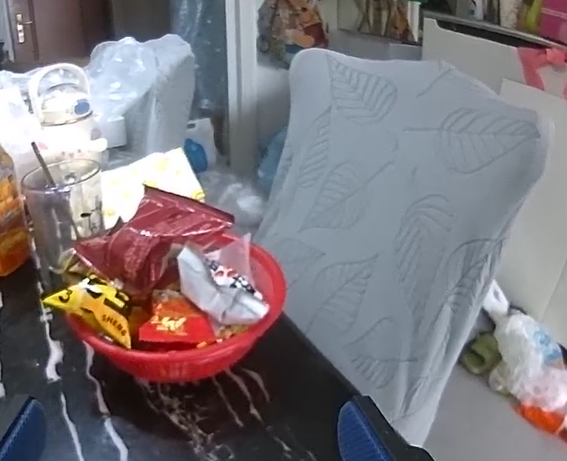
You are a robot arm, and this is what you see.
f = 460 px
- The white packet @ (217, 283) and the red basket @ (180, 364): distance, in centimeters? Answer in JSON.
- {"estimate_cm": 6.3}
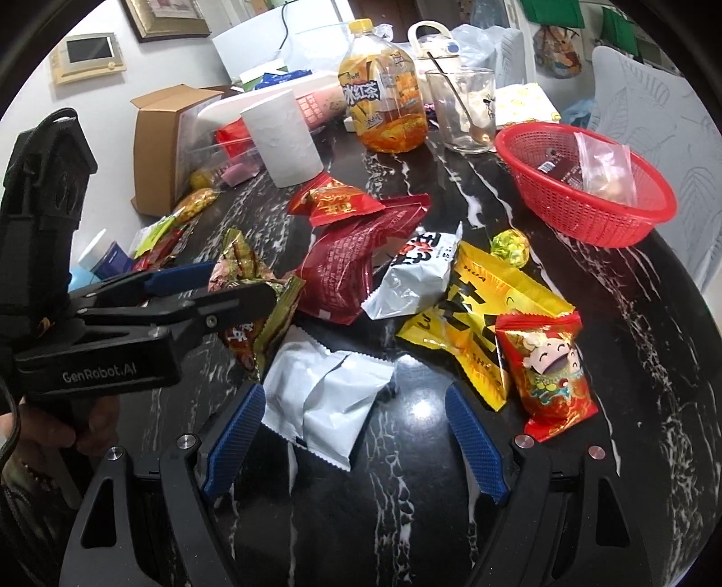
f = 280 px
- The tea bottle @ (384, 108) and the spot at pixel (466, 151): distance, in centimeters? Answer in JSON.
- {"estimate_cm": 11.6}
